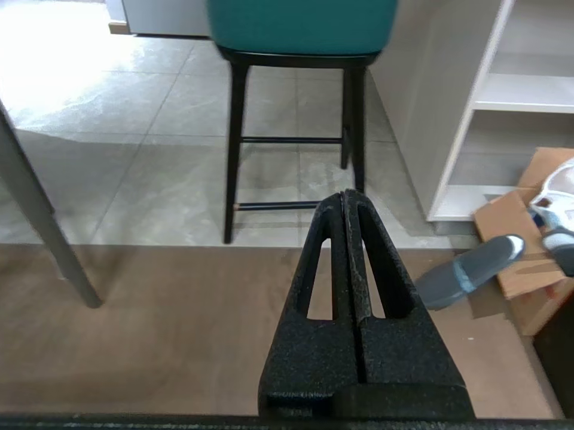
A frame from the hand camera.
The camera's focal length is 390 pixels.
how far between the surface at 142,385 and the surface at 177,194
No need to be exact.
~2 ft
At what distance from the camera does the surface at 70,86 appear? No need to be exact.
Estimated at 6 ft.
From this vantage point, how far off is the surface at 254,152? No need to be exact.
5 ft from the camera.
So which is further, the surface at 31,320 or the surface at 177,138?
The surface at 177,138 sits farther back.
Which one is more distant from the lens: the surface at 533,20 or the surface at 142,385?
My answer is the surface at 533,20.
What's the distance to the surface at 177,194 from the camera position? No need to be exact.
It's roughly 4 ft from the lens.
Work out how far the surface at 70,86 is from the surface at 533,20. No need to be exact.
I get 6 ft.
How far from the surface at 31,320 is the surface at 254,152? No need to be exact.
It's about 3 ft.
